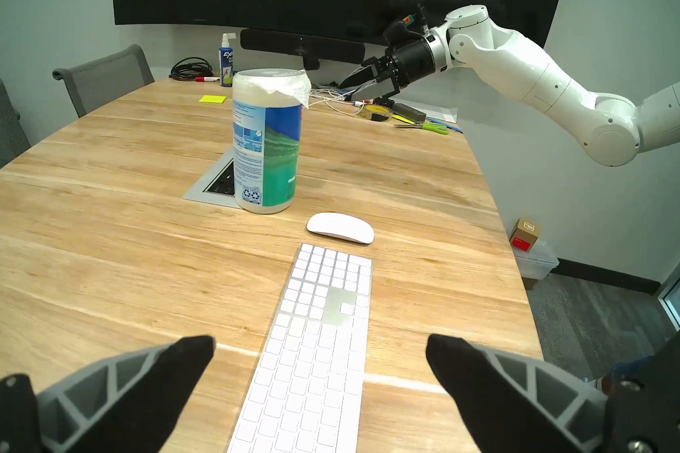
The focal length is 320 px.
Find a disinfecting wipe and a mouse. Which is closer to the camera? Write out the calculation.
Disinfecting wipe: pixel (271, 97), depth ≈ 42.8 cm
Mouse: pixel (329, 224), depth ≈ 53.4 cm
Compare the depths: 42.8 < 53.4
Closer: disinfecting wipe
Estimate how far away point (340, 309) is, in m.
0.41
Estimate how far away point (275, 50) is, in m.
1.12
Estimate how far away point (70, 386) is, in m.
0.06
